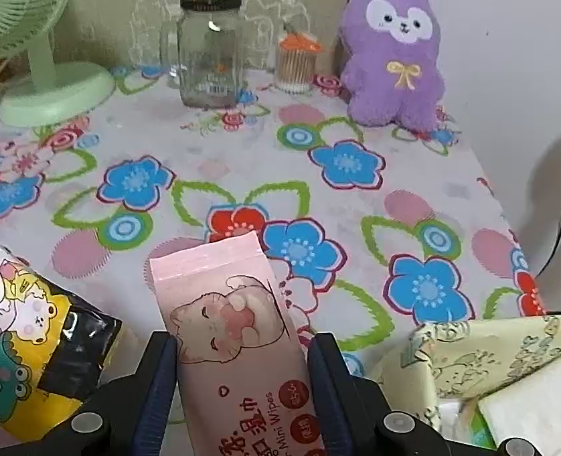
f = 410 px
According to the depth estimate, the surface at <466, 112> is 64.5 centimeters from the camera.
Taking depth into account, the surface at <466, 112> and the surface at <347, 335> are 53.1 centimeters apart.
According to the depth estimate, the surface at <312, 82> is 55.2 centimeters from the camera.
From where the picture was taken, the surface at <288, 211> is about 37.2 centimeters away.
